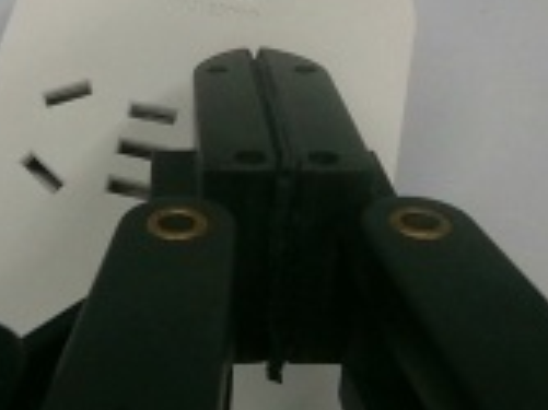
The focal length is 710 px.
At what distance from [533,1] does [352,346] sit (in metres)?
0.10

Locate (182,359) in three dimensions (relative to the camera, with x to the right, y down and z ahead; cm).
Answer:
(-0.8, 1.3, 5.9)

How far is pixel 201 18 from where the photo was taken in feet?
0.39

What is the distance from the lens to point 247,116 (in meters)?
0.09

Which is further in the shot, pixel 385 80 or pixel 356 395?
pixel 385 80

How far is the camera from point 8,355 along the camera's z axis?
2.42 inches

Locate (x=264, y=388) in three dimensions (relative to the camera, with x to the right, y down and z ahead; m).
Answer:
(-0.001, 0.023, 0.092)

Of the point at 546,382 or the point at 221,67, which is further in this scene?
the point at 221,67

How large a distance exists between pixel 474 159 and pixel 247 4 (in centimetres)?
5.8

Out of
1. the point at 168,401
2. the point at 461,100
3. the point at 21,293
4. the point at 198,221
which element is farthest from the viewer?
the point at 461,100

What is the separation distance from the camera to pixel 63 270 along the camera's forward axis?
106 mm

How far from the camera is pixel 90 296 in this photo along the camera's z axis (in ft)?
0.21

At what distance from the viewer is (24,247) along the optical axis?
4.21 inches

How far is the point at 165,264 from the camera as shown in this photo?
0.07 m

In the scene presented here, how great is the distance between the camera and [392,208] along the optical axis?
81 millimetres

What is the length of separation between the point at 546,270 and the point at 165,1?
0.286 feet

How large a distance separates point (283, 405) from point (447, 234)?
1.25 inches

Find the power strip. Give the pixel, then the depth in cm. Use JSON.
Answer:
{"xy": [83, 21], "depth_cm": 11.7}
